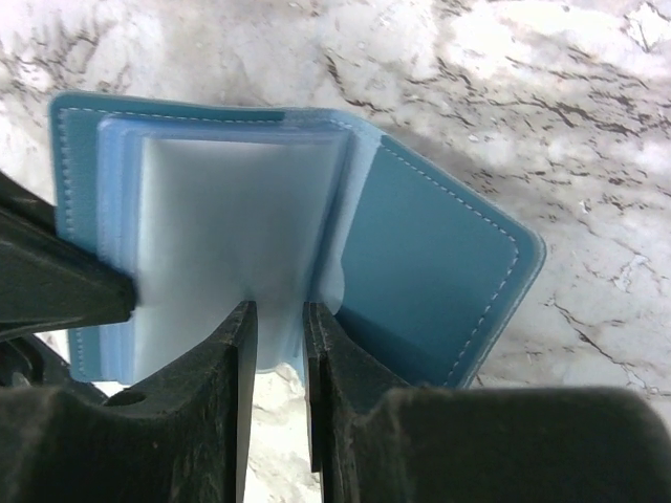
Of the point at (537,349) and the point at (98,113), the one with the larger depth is the point at (537,349).
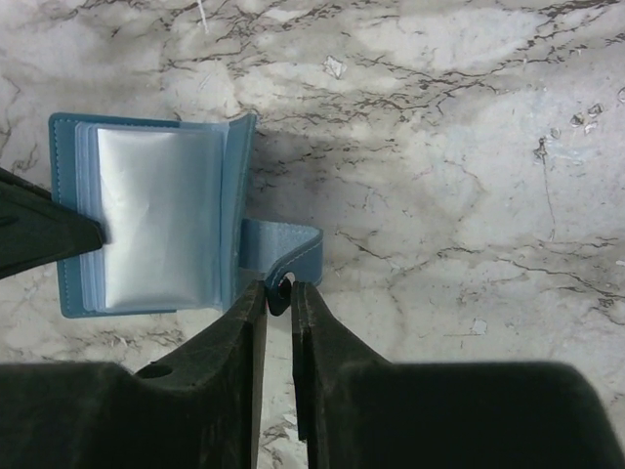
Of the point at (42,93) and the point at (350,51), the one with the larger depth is the point at (42,93).
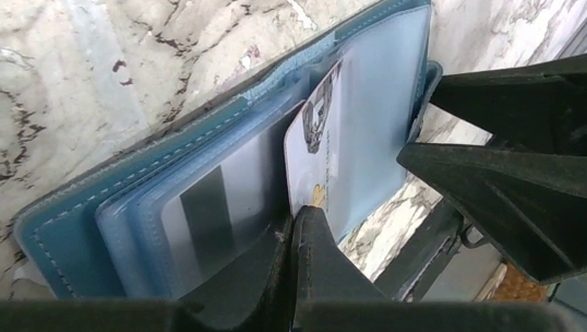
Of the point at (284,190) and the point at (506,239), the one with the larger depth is the point at (506,239).
